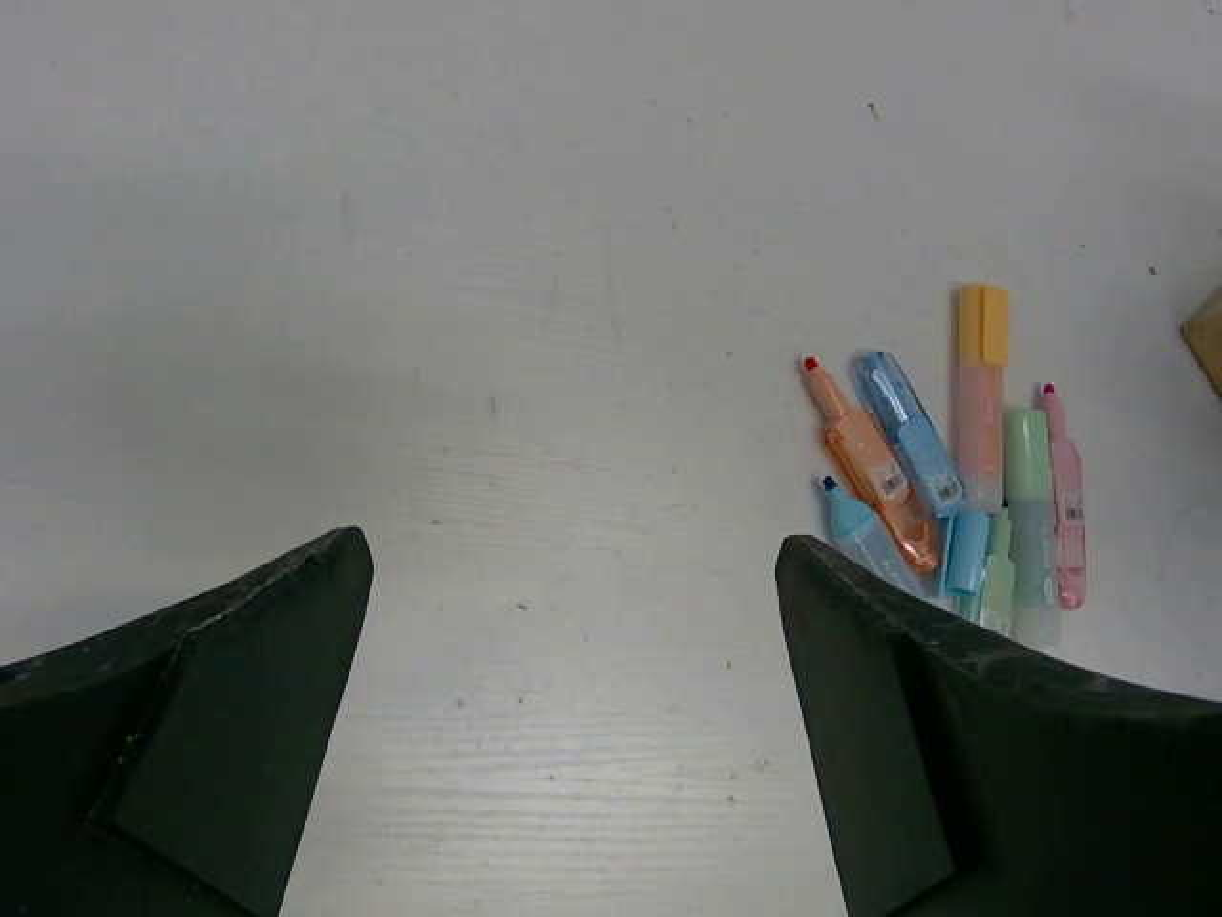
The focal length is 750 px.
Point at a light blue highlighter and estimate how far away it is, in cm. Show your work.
Position in the image: (884, 386)
Edge pixels: (865, 355), (955, 512)
Size in pixels = sqrt((955 - 865)^2 + (512 - 355)^2) = 181 px
Physical size: about 8.7 cm
Depth = focal length * physical size / size in pixels = 750 * 8.7 / 181 = 36.0 cm
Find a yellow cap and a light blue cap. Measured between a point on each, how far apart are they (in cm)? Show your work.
Yellow cap: pixel (982, 304), depth: about 37.7 cm
Light blue cap: pixel (965, 545), depth: about 35.0 cm
Offset in the image plane: about 12.1 cm
Depth offset = 37.7 - 35.0 = 2.7 cm
Distance = sqrt(offset in the image plane^2 + depth offset^2) = sqrt(12.1^2 + 2.7^2) = 12.4 cm
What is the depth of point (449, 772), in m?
0.28
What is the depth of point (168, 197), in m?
0.27
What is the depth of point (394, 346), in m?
0.29
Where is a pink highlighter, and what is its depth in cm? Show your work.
Position in the image: (1066, 463)
Edge pixels: (1057, 393), (1076, 606)
Size in pixels = sqrt((1076 - 1057)^2 + (606 - 393)^2) = 214 px
Physical size: about 11.1 cm
Depth = focal length * physical size / size in pixels = 750 * 11.1 / 214 = 38.9 cm
